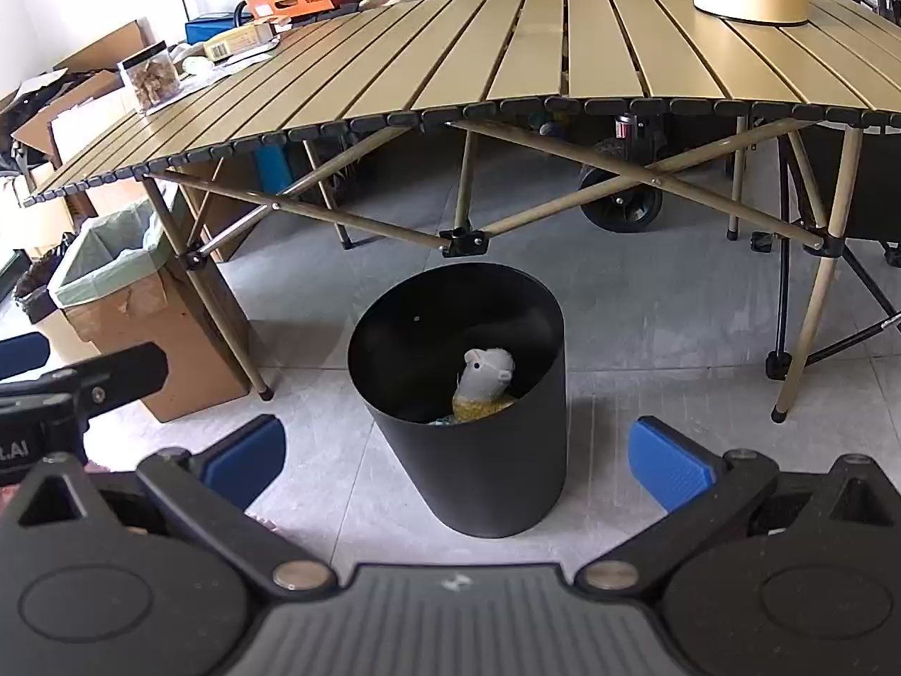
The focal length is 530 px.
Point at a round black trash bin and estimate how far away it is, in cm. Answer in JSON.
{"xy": [487, 477], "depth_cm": 50.4}
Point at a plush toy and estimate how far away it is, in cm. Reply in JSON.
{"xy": [487, 378], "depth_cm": 63.9}
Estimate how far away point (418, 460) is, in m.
0.505
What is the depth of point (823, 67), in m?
0.345
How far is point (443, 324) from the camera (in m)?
0.634
